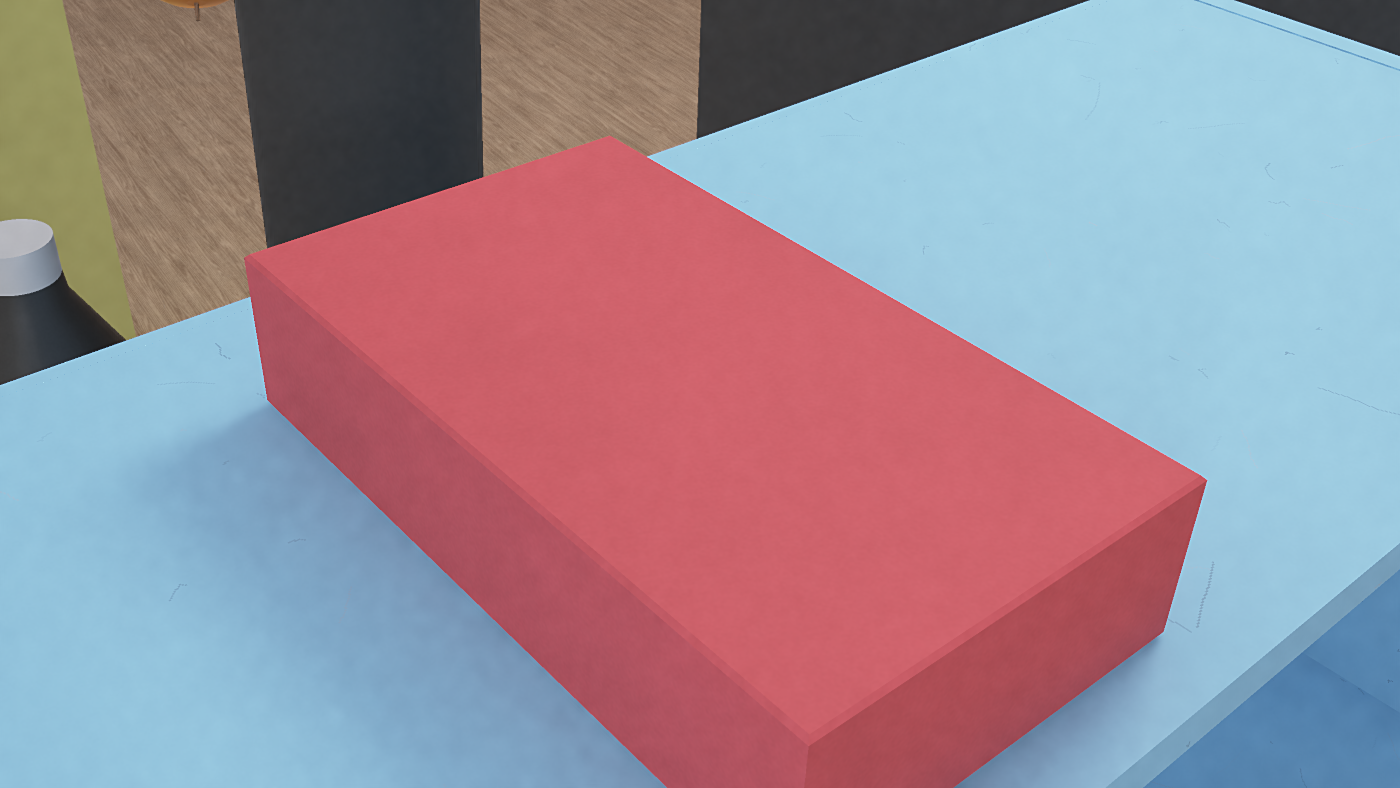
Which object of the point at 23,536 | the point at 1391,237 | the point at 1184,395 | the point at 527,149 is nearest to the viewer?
the point at 23,536

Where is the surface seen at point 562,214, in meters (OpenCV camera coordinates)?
(-0.026, -0.033, 0.280)

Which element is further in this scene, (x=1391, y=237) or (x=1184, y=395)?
(x=1391, y=237)

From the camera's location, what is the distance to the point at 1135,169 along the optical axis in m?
0.38

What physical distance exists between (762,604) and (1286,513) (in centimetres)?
11.9

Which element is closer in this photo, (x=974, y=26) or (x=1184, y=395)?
(x=1184, y=395)

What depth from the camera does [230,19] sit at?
3342mm

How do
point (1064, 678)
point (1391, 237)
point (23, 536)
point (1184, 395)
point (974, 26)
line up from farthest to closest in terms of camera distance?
point (974, 26), point (1391, 237), point (1184, 395), point (23, 536), point (1064, 678)

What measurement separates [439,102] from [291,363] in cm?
27.5

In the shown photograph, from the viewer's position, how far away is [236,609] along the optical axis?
0.24m

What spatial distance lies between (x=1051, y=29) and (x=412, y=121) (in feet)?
0.71

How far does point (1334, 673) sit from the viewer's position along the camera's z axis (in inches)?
20.77

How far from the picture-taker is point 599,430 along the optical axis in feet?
0.74

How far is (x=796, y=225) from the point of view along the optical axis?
347 millimetres

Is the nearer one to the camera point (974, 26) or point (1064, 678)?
point (1064, 678)

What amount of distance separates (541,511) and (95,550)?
0.09 metres

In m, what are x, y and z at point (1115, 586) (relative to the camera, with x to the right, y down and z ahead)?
(0.060, 0.028, 0.218)

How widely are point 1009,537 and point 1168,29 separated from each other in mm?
294

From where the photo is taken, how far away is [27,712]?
22.0cm

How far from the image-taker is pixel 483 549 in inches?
9.07

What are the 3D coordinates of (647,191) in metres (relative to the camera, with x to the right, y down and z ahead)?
(-0.010, -0.039, 0.289)

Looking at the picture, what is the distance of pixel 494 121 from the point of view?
9.711 feet

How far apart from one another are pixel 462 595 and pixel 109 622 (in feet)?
0.18
